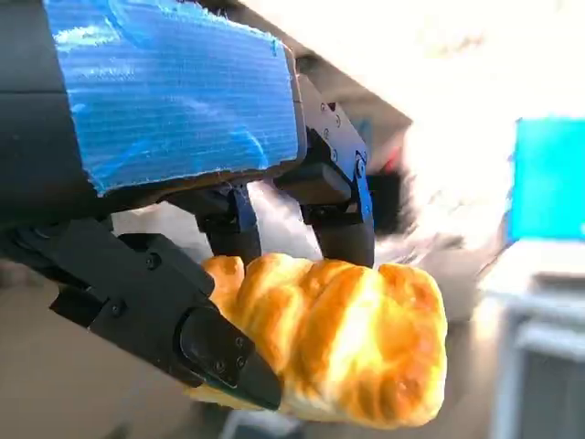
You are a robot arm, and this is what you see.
How far off is the surface at (546, 392) from the surface at (453, 307)? about 143.5 cm
Let me know the depth of the surface at (546, 392). about 95.0 cm
Compute the norm of the vector from the surface at (568, 176) to the surface at (555, 305). about 38.5 cm
I want to know how far the surface at (453, 307) is from the camera. about 233.0 cm
How far into the scene is the surface at (568, 176), counting from the camera? about 99.4 cm
